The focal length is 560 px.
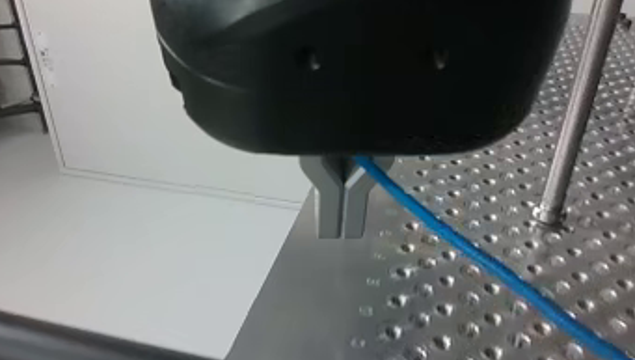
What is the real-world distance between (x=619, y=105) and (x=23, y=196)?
1539 mm

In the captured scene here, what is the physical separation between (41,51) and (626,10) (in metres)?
1.379

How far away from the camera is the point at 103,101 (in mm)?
1531

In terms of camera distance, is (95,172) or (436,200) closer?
(436,200)

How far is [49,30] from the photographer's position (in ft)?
4.803

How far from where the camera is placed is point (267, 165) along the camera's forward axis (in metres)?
1.485

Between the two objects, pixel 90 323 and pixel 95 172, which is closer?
pixel 90 323

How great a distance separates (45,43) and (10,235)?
510 mm

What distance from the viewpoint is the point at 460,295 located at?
0.259 m

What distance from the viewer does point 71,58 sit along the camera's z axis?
4.885 feet

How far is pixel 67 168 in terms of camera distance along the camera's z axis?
1688 millimetres

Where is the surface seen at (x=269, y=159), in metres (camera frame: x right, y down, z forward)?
(-0.127, -0.053, 1.474)

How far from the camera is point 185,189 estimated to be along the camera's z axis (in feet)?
5.252

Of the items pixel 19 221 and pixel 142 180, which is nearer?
pixel 19 221

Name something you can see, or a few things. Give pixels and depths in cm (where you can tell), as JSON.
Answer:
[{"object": "metal post", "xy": [580, 86], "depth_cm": 27.6}, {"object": "cable", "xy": [533, 295]}]

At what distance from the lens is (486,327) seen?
0.240 meters

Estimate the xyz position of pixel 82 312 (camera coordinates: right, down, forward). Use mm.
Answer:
(-500, 282, 1187)

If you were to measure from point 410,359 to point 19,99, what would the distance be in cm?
196.4
